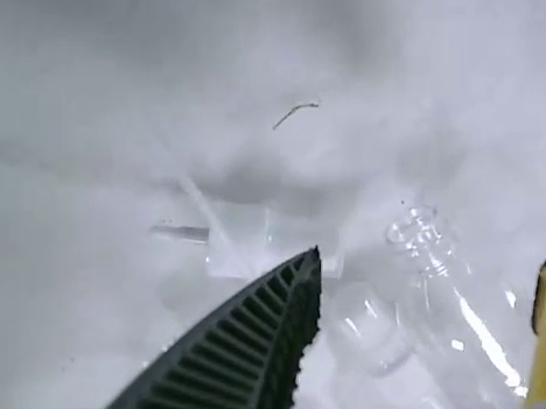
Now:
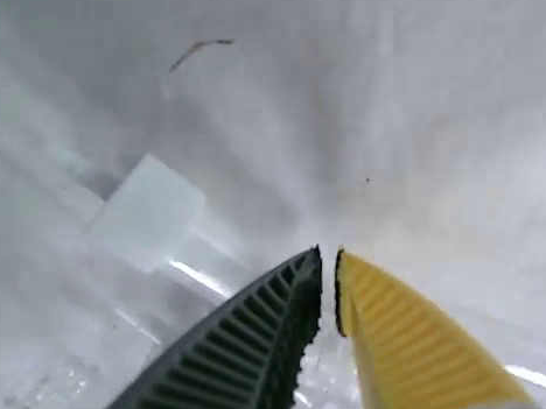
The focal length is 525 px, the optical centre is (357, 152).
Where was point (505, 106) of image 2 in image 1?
[498, 128]
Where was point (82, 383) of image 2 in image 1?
hidden
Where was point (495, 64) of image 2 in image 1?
[491, 99]
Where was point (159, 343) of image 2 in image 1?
hidden
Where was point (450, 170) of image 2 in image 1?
[460, 176]
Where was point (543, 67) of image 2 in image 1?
[522, 100]
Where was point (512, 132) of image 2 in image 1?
[503, 146]
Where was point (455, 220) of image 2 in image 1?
[463, 215]
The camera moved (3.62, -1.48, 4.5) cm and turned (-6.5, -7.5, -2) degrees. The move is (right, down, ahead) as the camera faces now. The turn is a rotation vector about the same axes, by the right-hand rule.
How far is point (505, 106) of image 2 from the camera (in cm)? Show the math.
In image 1: (498, 128)
Lens distortion: small
Without the rotation = (498, 128) rotated by (6.5, 7.5, 2) degrees = (579, 72)
Shift in x = 579 − 505 = 74 px
Pixels from centre = 579 − 357 = 222 px
Depth = (focal length × move right − pixels from centre × move ahead) ÷ shift = (525 × 3.62 − 222 × 4.5) ÷ 74 = (1900.5 − 999) ÷ 74 = 901.5 ÷ 74 = 12.2 cm
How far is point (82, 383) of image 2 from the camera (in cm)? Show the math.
In image 1: hidden, so can't triangulate
Depth by eye ≈ 17.6 cm
